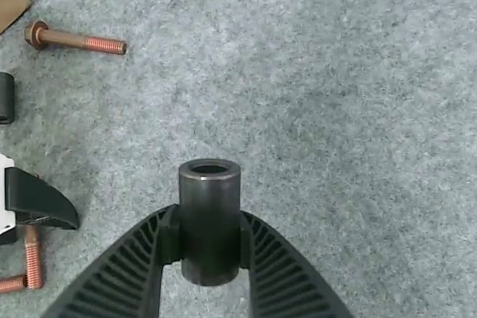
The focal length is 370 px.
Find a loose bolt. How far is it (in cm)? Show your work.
Location: (73, 38)
Edges: (24, 31), (122, 54)
Span in pixels = √((122 - 24)² + (54 - 31)²) = 101 px
Actual span ≈ 7.4 cm
Distance from the camera = focal length × actual span / span in pixels = 370 × 7.4 / 101 = 27.1 cm
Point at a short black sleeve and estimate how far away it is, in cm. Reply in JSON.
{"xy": [1, 97], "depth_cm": 26.5}
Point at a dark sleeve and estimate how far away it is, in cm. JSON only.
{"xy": [209, 200], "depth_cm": 11.6}
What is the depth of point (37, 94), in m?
0.276
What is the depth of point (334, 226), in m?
0.222
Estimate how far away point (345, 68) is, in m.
0.241
